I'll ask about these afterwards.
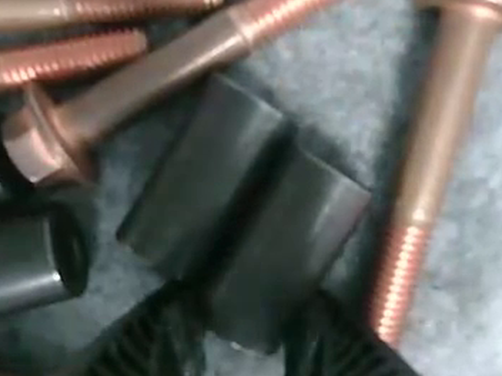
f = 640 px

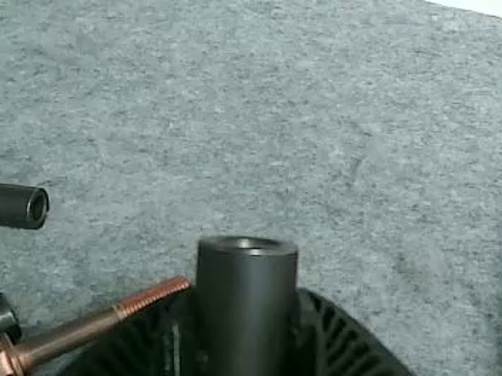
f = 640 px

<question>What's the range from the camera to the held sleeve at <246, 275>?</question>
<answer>11.9cm</answer>
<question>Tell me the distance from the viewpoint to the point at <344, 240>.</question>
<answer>26.5cm</answer>
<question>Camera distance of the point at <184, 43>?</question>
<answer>38.1cm</answer>
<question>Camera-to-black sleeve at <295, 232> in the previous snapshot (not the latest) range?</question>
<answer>11.6cm</answer>
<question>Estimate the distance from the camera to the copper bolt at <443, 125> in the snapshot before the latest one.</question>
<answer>11.7cm</answer>
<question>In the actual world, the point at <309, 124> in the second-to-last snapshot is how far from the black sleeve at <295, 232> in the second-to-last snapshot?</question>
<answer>2.4cm</answer>
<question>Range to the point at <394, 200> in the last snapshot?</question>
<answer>28.3cm</answer>
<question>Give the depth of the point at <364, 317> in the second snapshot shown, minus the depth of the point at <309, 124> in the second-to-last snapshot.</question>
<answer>10.8cm</answer>
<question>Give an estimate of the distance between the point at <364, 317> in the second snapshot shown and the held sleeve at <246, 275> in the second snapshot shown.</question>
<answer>12.8cm</answer>
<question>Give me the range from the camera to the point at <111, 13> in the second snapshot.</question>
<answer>40.4cm</answer>
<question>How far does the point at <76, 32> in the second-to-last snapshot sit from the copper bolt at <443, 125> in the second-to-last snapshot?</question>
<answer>7.4cm</answer>
